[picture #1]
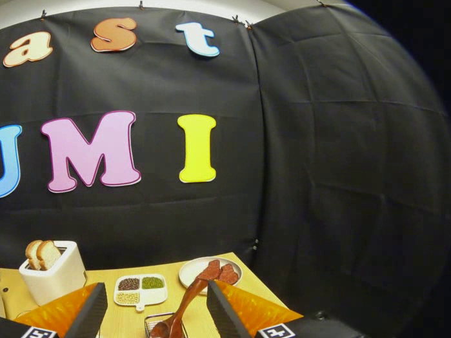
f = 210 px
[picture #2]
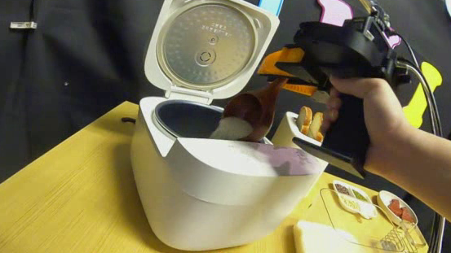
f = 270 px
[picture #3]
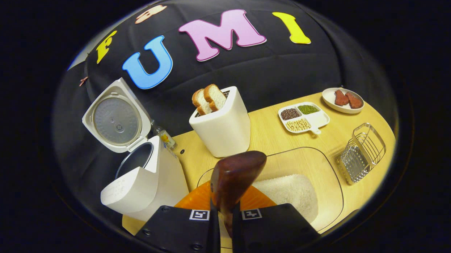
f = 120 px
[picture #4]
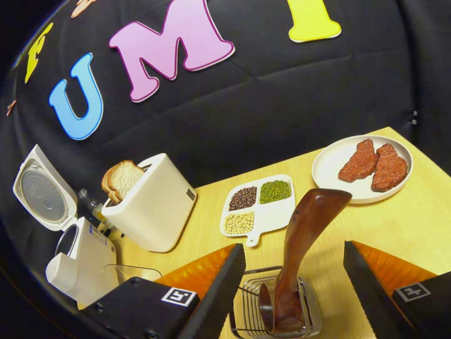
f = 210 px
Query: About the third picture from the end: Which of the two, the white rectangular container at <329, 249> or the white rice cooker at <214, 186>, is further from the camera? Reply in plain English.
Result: That's the white rectangular container.
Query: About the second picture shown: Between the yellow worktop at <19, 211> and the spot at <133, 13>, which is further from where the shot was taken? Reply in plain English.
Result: The spot at <133, 13>, it's more distant.
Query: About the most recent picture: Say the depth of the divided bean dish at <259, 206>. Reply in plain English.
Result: I'd say 38.0 centimetres.
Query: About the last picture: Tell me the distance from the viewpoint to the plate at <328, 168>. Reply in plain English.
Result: The plate at <328, 168> sits about 37.1 centimetres away.
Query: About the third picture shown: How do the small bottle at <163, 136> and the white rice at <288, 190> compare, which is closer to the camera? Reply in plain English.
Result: It looks like the white rice is nearer.
